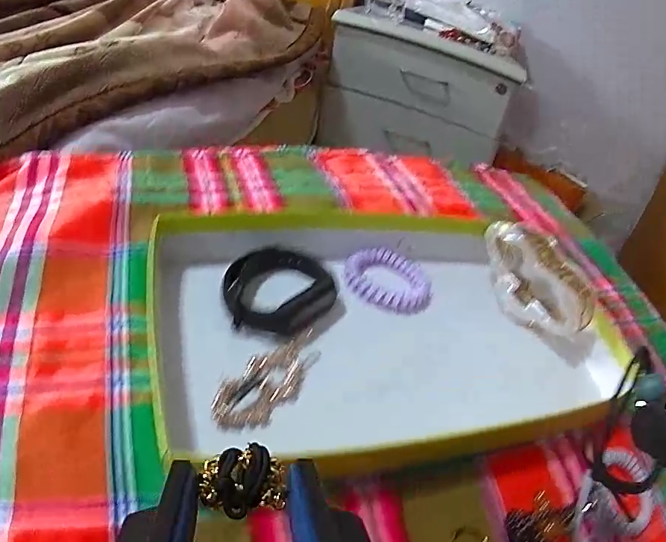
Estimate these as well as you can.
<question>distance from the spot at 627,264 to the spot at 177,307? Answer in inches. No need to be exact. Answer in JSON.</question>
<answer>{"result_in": 60}</answer>
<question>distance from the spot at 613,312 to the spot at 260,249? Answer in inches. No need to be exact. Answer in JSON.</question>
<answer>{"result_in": 12}</answer>
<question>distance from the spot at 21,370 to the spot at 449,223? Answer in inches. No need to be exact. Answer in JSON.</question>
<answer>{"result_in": 11}</answer>
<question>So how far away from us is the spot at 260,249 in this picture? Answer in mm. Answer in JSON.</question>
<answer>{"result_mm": 259}</answer>
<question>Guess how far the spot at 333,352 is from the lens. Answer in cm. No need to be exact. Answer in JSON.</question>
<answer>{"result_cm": 23}</answer>
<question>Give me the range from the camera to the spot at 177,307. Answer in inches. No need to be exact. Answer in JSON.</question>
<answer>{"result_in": 9}</answer>
